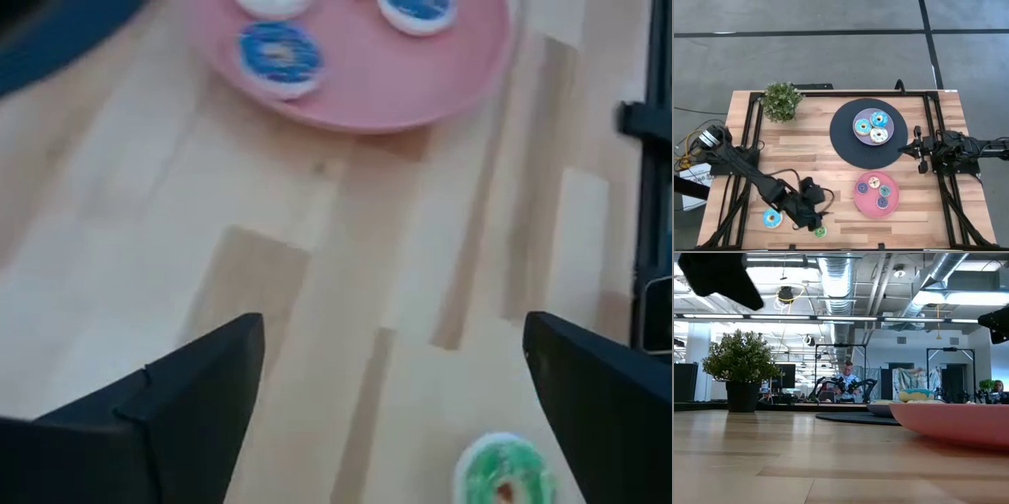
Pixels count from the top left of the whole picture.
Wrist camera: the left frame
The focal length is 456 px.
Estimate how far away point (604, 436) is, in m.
0.078
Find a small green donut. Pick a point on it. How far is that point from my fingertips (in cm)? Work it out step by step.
Where the fingertips would meet: pixel (399, 337), depth ≈ 11.0 cm
Small green donut: pixel (507, 471), depth ≈ 21.0 cm
Ahead = object depth − fingertip depth = 21.0 − 11.0 = 10.0 cm
Right of the fingertips ≈ 6.0 cm
Down from the fingertips ≈ 8.0 cm
Straight-line distance = √(ahead² + right² + down²) = √(10.0² + 6.0² + 8.0²) = 14.1 cm
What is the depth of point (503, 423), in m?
0.238
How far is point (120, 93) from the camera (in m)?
0.248
